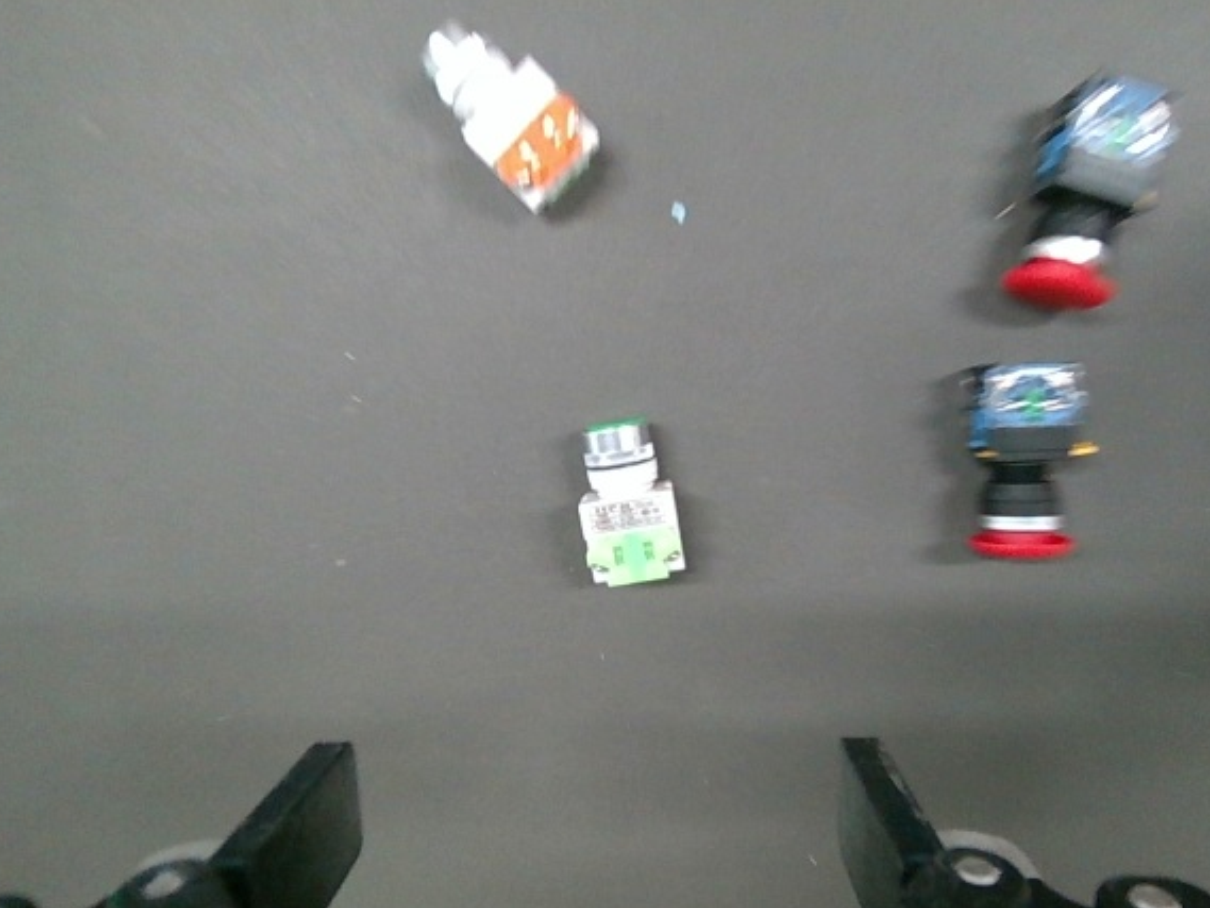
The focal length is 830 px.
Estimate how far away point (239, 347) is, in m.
0.333
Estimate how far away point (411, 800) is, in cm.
36.3
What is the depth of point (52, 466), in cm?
34.0
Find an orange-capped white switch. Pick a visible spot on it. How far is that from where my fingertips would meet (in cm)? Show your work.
Where the fingertips would meet: pixel (601, 794), depth ≈ 16.4 cm
Orange-capped white switch: pixel (526, 128), depth ≈ 29.4 cm
Ahead = object depth - fingertip depth = 29.4 - 16.4 = 13.0 cm
Right of the fingertips ≈ -3.5 cm
Down from the fingertips ≈ -18.9 cm
Distance = √(ahead² + right² + down²) = √(13.0² + (-3.5)² + (-18.9)²) = 23.2 cm
